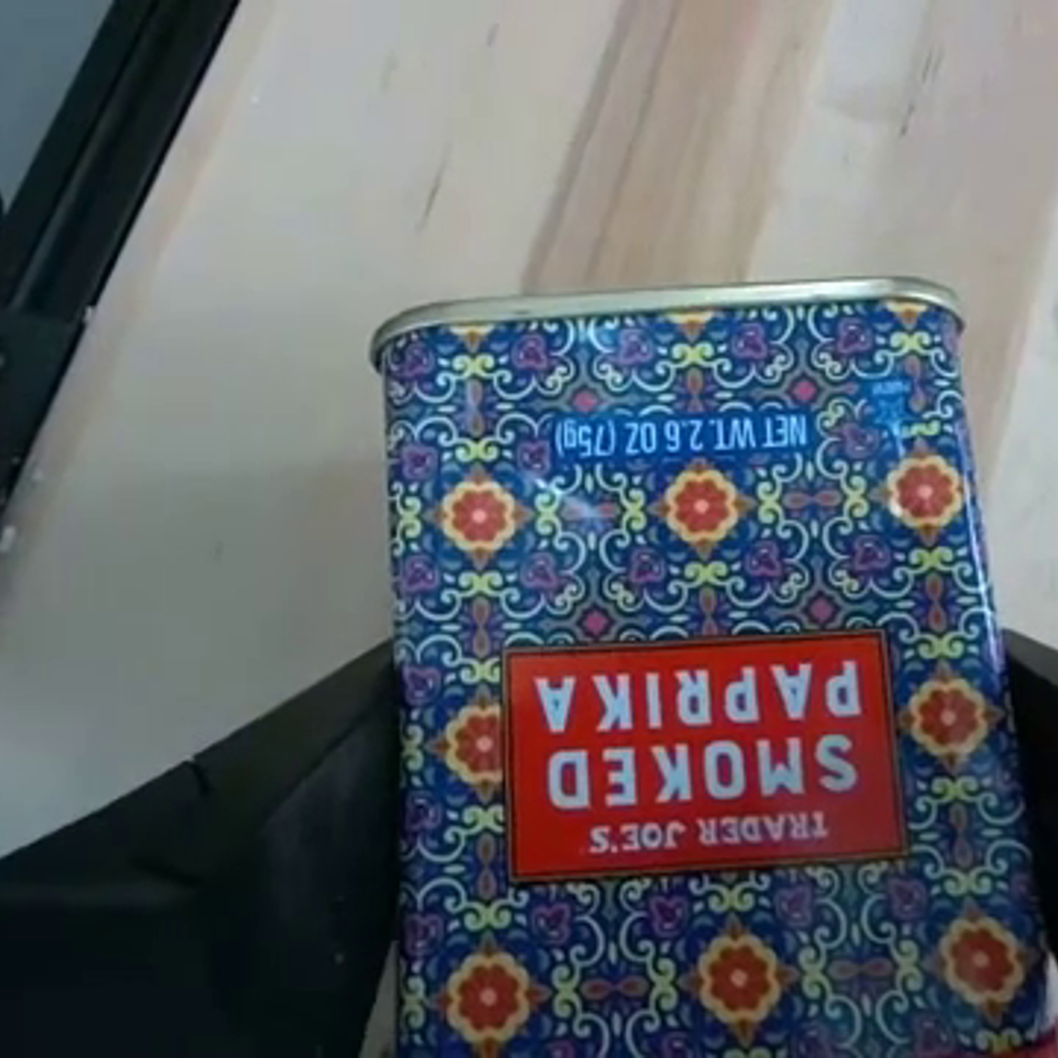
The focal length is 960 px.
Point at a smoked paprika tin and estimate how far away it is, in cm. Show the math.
Pixel: (715, 871)
Edge pixels: (407, 687), (1001, 664)
Size in the image = √((1001 − 407)² + (687 − 664)²) = 594 px
Actual size ≈ 5.5 cm
Distance = focal length × actual size / size in the image = 960 × 5.5 / 594 = 8.9 cm
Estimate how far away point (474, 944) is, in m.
0.083
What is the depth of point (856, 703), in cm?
8.8
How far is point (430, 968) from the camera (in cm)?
8.2
